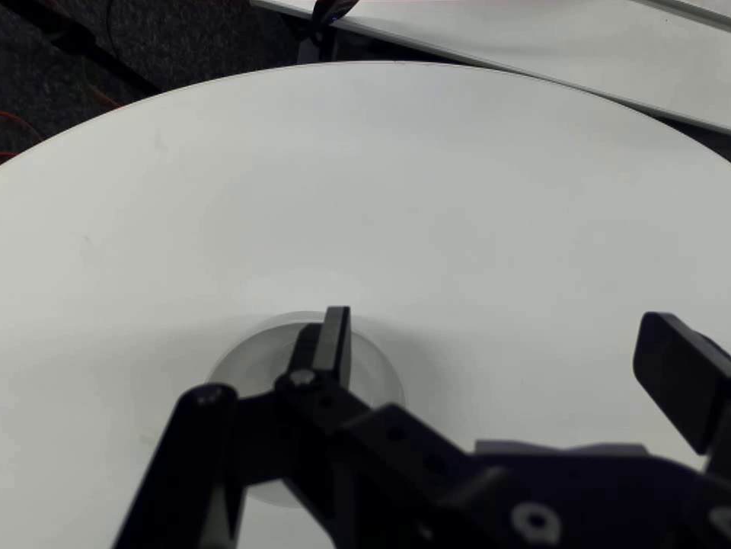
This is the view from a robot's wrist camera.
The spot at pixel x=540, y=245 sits 0.443 m from the camera.
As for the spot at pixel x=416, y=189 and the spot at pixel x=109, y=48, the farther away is the spot at pixel x=109, y=48.
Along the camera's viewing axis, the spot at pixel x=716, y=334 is 0.483 m out.
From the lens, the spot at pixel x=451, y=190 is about 0.424 m away.
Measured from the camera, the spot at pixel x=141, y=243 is 0.415 m away.
